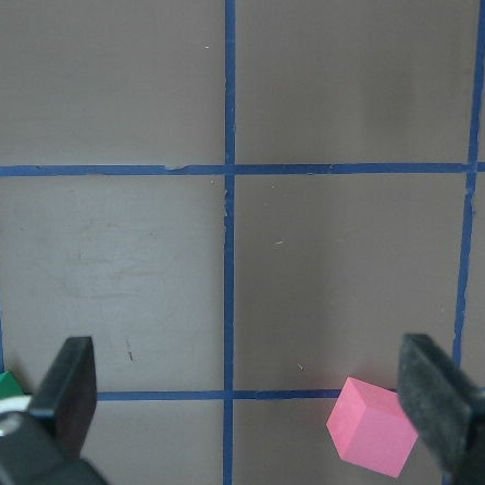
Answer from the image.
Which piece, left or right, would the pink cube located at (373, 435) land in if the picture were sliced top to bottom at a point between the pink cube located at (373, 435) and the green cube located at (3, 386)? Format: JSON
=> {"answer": "right"}
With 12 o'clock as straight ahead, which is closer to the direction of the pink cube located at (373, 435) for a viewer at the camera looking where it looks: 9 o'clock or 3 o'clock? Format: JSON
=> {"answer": "3 o'clock"}
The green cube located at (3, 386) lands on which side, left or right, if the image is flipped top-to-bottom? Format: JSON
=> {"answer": "left"}
